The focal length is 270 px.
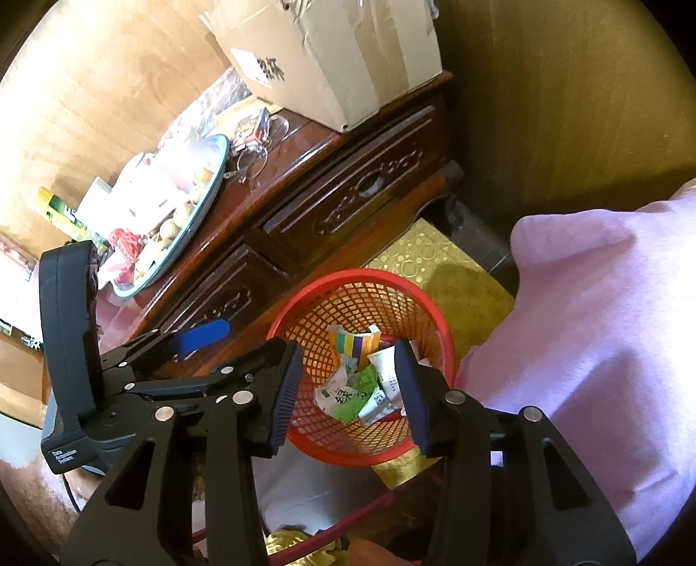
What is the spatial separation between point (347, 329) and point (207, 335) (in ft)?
0.76

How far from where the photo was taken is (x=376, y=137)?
1.124ft

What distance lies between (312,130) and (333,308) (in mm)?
243

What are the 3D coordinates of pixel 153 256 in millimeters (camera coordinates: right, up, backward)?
(-275, 31, -302)

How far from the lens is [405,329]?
375 millimetres

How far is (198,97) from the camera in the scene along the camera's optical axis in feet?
1.53

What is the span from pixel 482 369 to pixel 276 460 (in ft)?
2.11

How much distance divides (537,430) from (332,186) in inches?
13.85

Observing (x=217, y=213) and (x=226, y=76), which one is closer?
(x=217, y=213)

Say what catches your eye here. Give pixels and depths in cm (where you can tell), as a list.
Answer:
- yellow mat [453, 270]: 45.2 cm
- purple bedspread [609, 331]

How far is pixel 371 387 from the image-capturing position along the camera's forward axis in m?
0.32

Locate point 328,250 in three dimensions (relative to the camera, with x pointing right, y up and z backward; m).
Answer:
(-0.034, 0.045, -0.434)

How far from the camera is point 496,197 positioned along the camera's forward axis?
49.0 cm

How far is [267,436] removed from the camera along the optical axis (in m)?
0.06

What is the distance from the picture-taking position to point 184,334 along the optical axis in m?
0.18

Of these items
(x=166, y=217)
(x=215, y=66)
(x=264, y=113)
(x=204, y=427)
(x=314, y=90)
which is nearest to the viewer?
(x=204, y=427)

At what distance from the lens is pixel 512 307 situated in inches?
15.11

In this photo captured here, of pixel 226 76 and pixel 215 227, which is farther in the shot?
pixel 226 76
